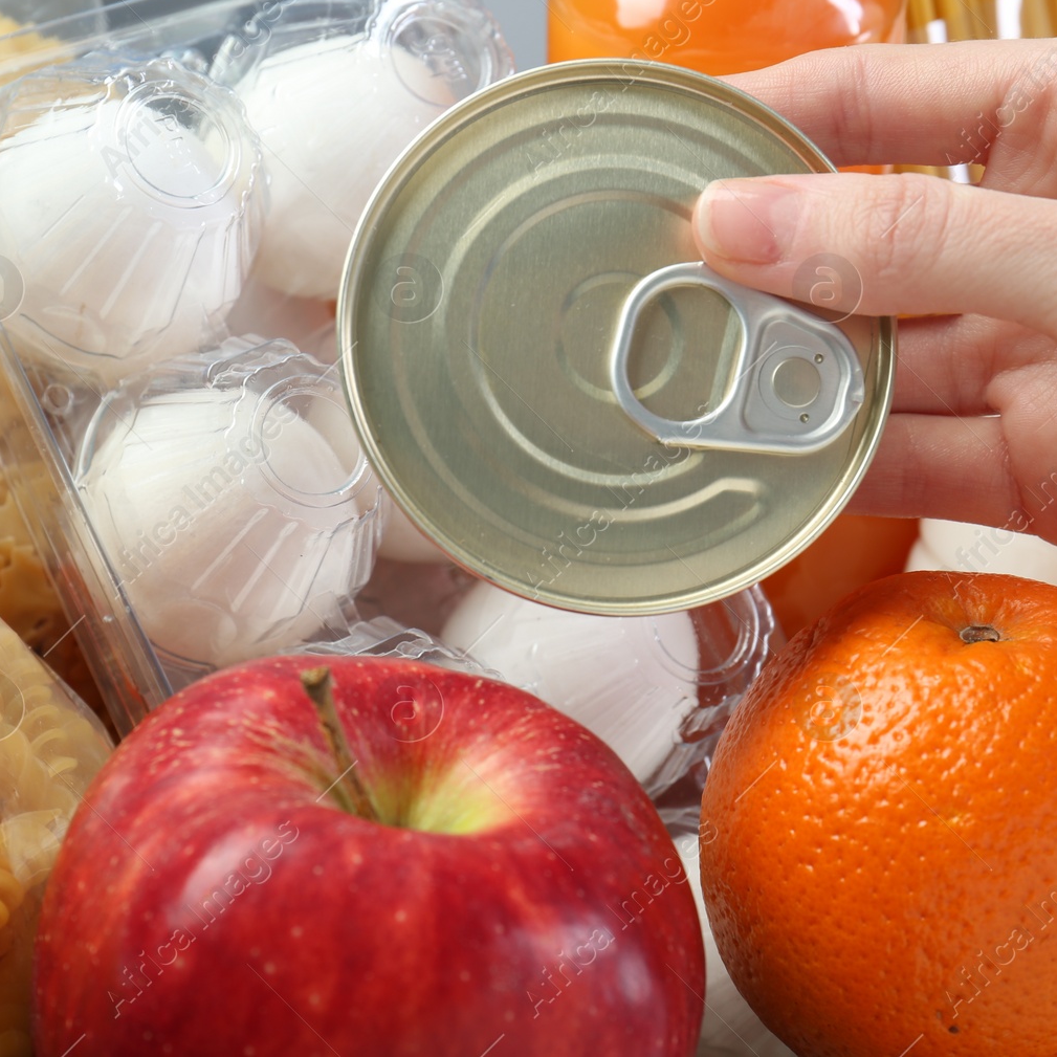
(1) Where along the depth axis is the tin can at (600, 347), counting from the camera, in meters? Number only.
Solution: 0.256
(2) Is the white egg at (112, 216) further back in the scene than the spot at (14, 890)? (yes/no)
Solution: yes
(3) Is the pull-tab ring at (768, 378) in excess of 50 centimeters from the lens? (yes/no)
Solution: no
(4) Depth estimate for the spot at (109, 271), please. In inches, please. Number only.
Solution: 11.4
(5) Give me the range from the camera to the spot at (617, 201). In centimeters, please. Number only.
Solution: 25.4
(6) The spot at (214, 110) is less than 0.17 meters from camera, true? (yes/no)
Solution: no
